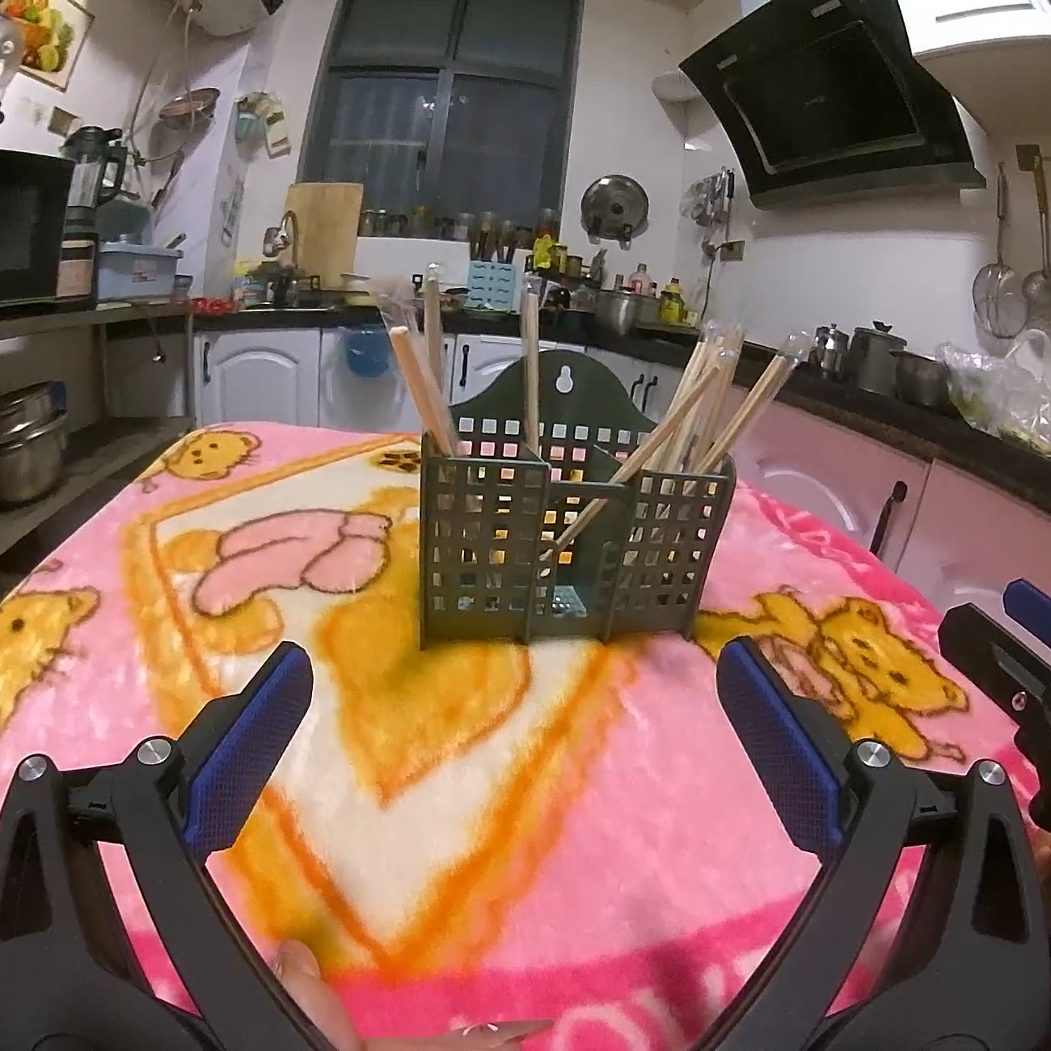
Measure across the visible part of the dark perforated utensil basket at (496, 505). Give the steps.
Real span ≈ 17.6 cm
Edges: (569, 352), (581, 636)
Span in the image = √((581 − 569)² + (636 − 352)²) = 284 px
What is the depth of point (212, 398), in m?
1.345
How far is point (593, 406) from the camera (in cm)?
31.4
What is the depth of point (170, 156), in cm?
112.5
